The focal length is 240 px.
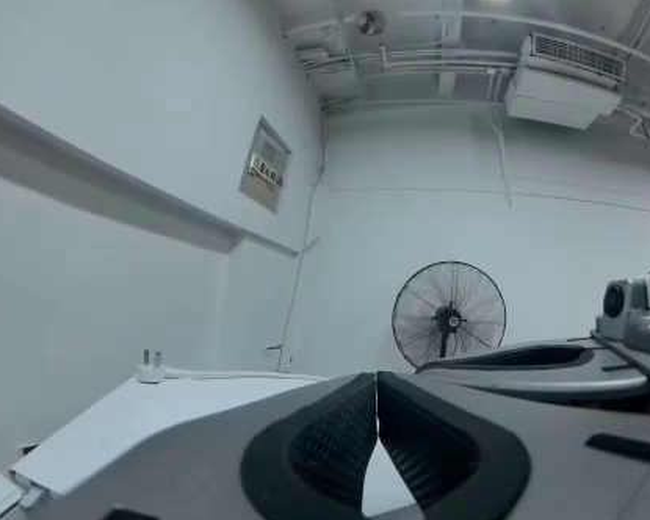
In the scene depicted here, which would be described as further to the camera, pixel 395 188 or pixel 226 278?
pixel 395 188

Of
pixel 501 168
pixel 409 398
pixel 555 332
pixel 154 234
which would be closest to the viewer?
pixel 409 398

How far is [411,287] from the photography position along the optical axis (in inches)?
63.92

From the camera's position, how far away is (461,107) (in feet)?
5.928

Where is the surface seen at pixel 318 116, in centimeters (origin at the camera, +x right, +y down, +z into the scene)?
(-10.2, -142.8, 216.1)

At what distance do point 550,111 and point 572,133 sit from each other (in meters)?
0.496

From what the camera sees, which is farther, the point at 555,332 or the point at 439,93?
the point at 439,93

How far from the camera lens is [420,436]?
0.224 ft

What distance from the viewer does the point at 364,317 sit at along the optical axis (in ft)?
5.827

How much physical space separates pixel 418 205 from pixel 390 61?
4.193ft

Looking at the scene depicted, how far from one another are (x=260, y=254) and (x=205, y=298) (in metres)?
0.471

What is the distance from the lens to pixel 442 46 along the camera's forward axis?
1337 mm

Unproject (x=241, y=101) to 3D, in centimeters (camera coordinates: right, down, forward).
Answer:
(-52.0, -92.4, 123.5)

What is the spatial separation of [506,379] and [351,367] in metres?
1.829

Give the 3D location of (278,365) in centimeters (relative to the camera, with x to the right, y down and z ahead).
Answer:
(-38.9, 83.6, 181.8)

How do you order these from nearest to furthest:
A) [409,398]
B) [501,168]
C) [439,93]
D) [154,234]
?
[409,398], [154,234], [501,168], [439,93]

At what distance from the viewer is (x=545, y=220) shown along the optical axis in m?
1.406

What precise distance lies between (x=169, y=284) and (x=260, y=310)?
2.218 feet

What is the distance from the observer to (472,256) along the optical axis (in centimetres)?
159.0

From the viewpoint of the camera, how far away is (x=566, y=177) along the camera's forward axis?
53.65 inches

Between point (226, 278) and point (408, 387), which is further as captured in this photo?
point (226, 278)

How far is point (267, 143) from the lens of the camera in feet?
5.109

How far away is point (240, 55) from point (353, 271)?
167.4 centimetres
